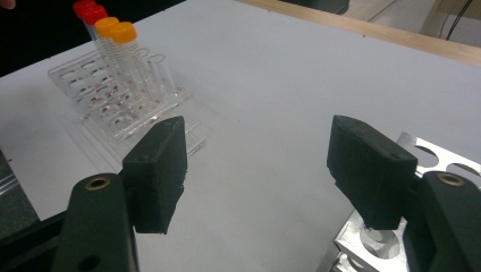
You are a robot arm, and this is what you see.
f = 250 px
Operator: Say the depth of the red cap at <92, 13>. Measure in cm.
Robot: Roughly 23 cm.
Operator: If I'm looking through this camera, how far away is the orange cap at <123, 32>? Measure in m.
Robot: Roughly 0.21 m.
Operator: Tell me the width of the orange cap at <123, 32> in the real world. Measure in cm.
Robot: Roughly 2 cm.
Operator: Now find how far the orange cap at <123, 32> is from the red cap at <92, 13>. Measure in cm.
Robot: Roughly 5 cm.
